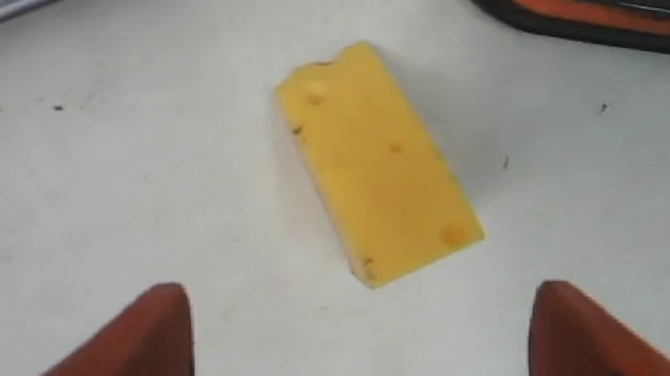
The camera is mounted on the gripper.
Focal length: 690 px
### Robot, is the yellow cheese near <402, 212> under 1 inch from your finger tips? Reply YES or NO.
NO

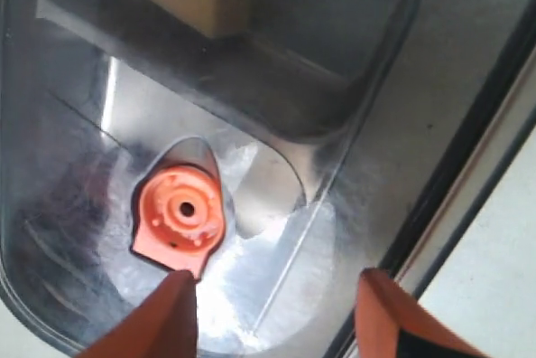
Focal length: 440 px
### Robot, is the yellow cheese near <217, 12> under 4 inches from your finger tips? Reply YES or NO.
NO

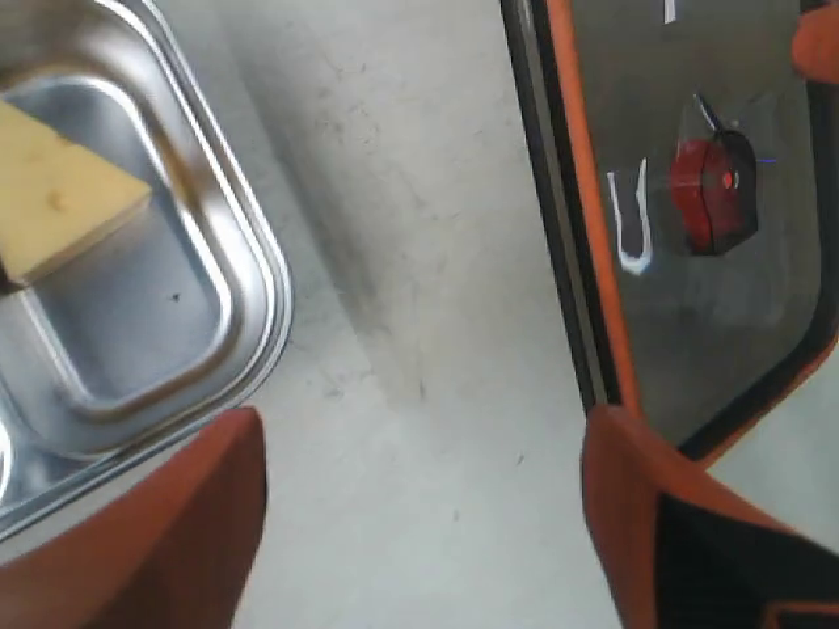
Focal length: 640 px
### Robot, is the yellow cheese near <66, 197> under 10 inches from your finger tips? Reply YES or NO.
YES

